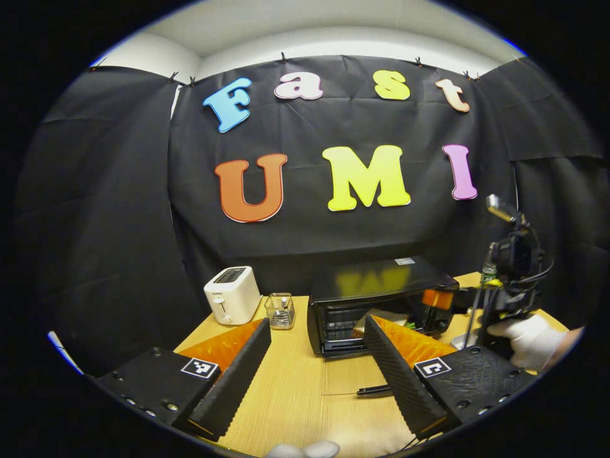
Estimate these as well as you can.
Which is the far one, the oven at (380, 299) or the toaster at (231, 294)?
toaster
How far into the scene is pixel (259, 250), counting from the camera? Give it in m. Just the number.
0.757
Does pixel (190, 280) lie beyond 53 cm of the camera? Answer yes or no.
Yes.
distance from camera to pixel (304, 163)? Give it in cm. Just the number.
75.4
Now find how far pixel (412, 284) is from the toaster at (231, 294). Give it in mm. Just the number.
450
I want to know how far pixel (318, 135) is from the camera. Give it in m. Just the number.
0.747
